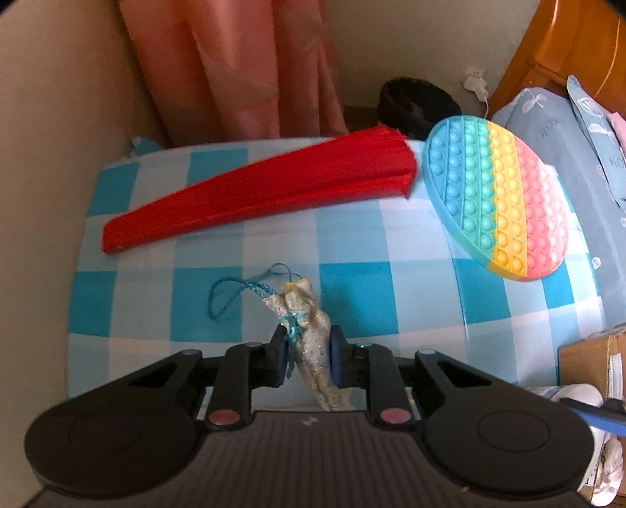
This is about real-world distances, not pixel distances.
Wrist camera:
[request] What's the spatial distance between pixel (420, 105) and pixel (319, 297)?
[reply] Estimated: 35.4 inches.
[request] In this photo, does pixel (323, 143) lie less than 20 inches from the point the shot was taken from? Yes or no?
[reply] Yes.
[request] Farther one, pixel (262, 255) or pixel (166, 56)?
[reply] I'd go with pixel (166, 56).
